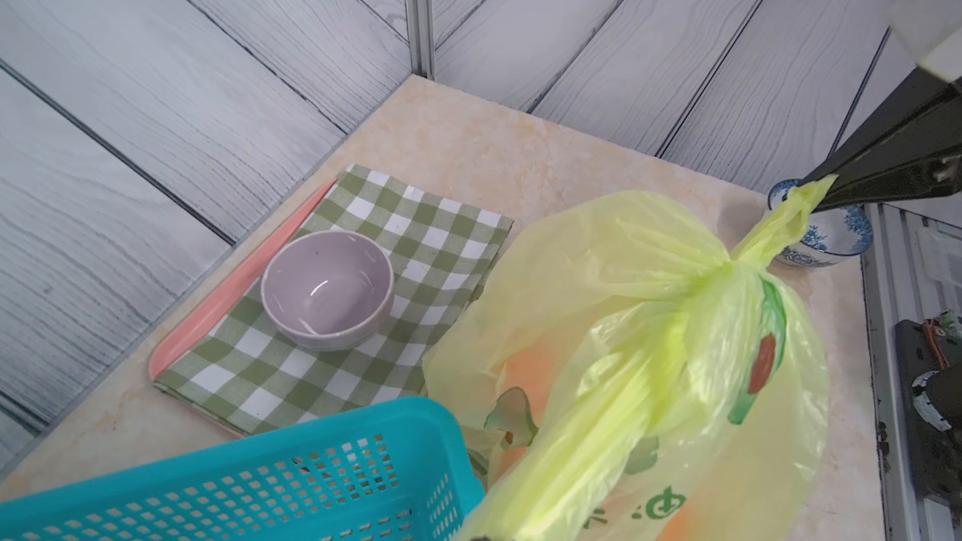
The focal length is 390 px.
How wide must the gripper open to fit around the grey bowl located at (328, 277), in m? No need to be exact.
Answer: roughly 0.11 metres
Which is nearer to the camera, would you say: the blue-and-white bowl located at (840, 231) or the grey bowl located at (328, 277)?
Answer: It looks like the grey bowl is nearer.
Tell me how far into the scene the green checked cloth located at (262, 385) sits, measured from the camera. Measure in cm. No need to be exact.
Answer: It's about 35 centimetres away.
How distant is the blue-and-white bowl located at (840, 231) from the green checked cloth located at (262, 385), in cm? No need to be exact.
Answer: roughly 66 centimetres
